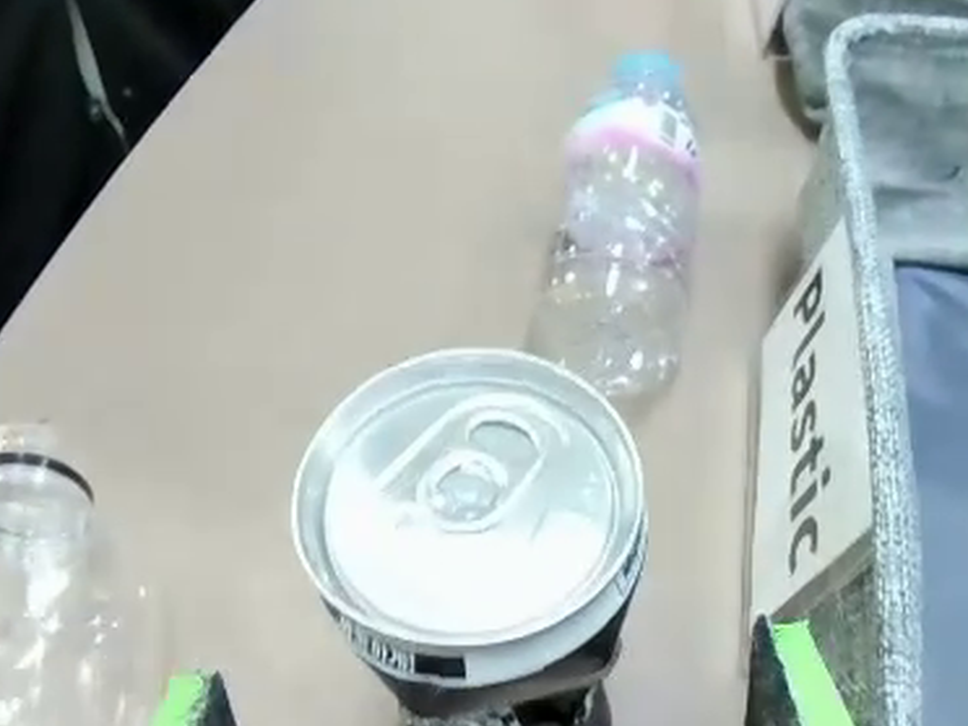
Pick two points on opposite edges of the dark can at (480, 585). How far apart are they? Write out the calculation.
Real size ≈ 4.7 cm
Edge pixels: (316, 585), (633, 585)
Size in pixels = 633 − 316 = 317 px
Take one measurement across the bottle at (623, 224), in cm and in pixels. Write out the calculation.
Real size ≈ 4.6 cm
Edge pixels: (564, 215), (693, 236)
Size in pixels = √((693 − 564)² + (236 − 215)²) = 131 px
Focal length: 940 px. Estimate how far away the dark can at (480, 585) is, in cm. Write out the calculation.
Depth = focal length × real size / size in pixels = 940 × 4.7 / 317 = 13.9 cm
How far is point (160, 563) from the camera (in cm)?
28.7
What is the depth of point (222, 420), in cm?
32.2
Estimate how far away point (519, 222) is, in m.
0.374
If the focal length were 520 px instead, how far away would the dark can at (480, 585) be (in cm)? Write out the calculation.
Depth = focal length × real size / size in pixels = 520 × 4.7 / 317 = 7.7 cm
